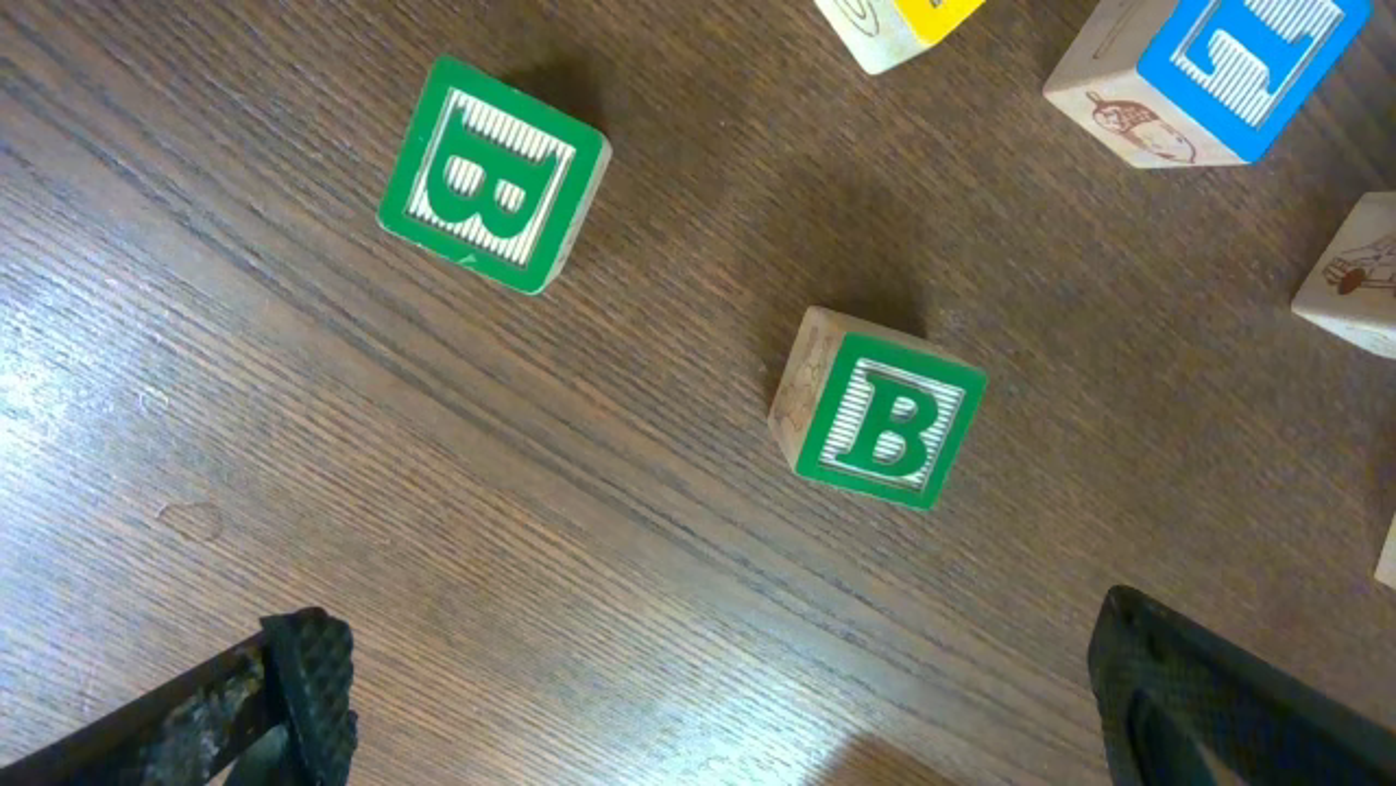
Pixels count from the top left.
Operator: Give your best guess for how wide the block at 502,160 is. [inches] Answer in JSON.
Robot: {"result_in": 1.2}
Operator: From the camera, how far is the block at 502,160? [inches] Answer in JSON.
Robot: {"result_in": 4.6}
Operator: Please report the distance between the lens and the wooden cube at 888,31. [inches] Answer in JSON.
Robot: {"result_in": 5.0}
